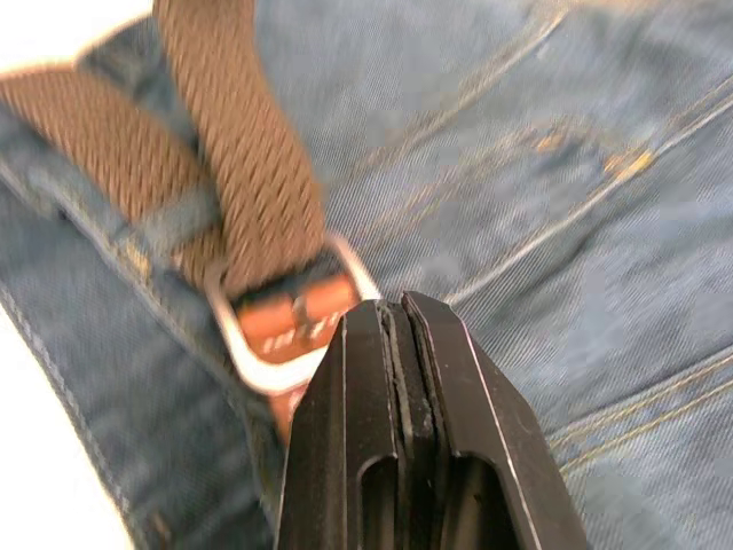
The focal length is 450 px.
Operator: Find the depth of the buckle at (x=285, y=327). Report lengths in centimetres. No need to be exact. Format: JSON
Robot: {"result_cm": 11}
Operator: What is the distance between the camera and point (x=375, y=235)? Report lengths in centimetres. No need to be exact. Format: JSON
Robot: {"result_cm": 15}
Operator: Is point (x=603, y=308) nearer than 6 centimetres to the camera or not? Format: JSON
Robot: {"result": false}
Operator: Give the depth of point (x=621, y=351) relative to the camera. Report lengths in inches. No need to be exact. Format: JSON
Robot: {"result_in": 5}
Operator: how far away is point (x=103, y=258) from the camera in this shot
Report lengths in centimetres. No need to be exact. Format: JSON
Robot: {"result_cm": 13}
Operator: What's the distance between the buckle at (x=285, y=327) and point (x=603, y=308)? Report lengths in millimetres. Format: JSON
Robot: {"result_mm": 96}
